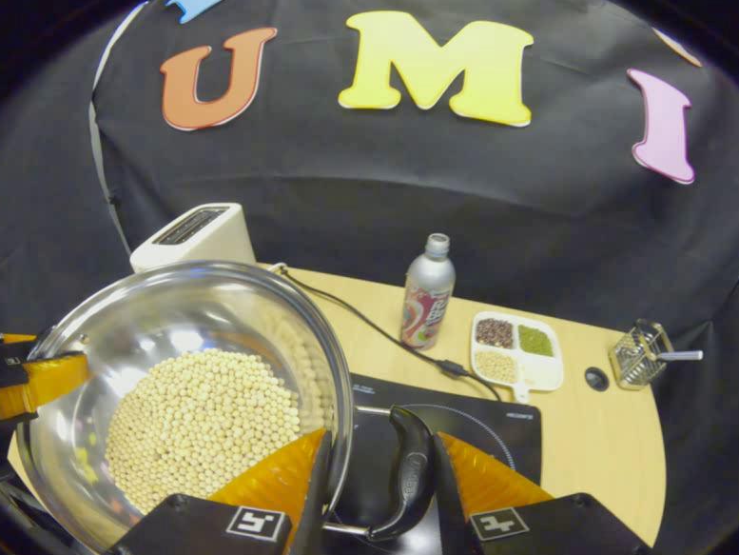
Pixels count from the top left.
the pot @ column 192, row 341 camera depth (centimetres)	23.4
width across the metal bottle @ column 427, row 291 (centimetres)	6.1
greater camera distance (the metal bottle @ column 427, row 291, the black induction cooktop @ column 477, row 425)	metal bottle
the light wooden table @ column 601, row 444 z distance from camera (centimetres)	31.2
